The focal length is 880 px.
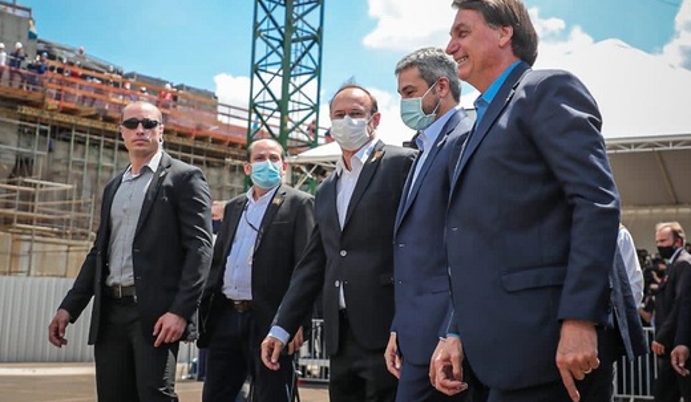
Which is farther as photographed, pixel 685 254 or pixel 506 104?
pixel 685 254

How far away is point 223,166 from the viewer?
116ft

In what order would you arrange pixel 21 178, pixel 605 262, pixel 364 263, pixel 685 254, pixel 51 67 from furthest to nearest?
pixel 51 67, pixel 21 178, pixel 685 254, pixel 364 263, pixel 605 262

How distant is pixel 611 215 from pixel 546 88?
406 mm

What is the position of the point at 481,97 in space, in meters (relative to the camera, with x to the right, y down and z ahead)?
(0.42, -0.32, 2.68)

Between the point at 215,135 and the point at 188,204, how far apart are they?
98.8 feet

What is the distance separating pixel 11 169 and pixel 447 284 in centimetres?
2657

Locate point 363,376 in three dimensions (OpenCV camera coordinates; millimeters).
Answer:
(78, 767, 3847)

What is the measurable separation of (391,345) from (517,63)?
1.39 m

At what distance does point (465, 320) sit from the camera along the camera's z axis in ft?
8.21

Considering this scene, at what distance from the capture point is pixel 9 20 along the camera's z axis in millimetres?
29460

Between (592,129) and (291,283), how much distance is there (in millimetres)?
2311

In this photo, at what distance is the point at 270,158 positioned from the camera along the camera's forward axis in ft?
19.2

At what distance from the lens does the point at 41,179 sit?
28.5 metres

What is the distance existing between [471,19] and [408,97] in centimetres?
128

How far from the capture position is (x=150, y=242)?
435 cm

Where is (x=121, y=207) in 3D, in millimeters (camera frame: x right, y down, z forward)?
(-1163, 35, 4542)

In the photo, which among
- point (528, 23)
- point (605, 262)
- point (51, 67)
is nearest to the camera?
point (605, 262)

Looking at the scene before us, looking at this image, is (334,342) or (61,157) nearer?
(334,342)

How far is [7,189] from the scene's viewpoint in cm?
2703

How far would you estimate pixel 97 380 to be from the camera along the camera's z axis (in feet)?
14.1

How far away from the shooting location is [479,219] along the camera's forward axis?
2.50 m

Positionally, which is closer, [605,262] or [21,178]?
[605,262]
